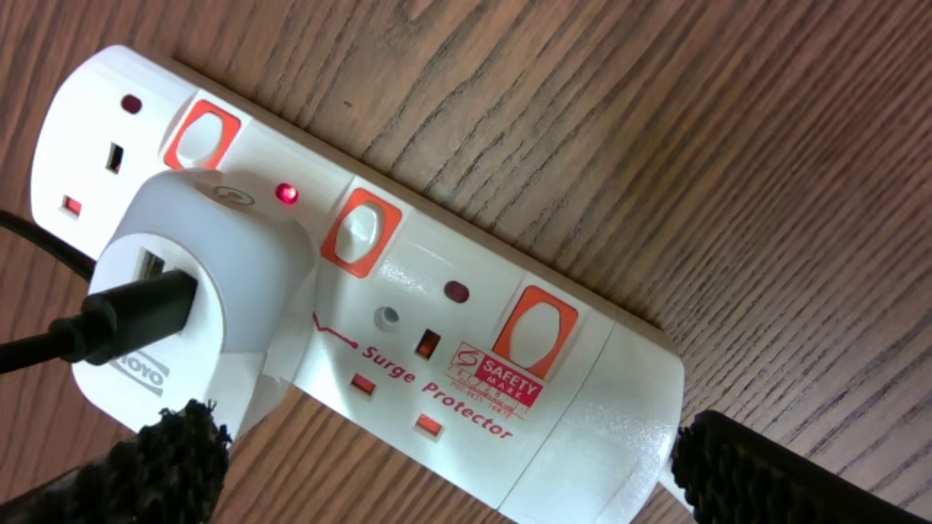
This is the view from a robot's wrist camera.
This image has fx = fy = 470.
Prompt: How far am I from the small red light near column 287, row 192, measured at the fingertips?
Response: 80 millimetres

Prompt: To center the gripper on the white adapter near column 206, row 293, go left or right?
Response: left

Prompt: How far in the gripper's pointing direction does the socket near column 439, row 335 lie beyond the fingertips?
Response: 36 millimetres

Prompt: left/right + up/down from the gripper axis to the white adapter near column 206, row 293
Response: 55 millimetres to the left, 23 millimetres up

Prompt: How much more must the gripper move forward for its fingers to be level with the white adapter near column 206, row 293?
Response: 17 millimetres

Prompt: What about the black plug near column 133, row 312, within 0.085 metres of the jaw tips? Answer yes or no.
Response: yes

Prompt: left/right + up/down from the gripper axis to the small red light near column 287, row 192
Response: 48 millimetres to the left, 34 millimetres up

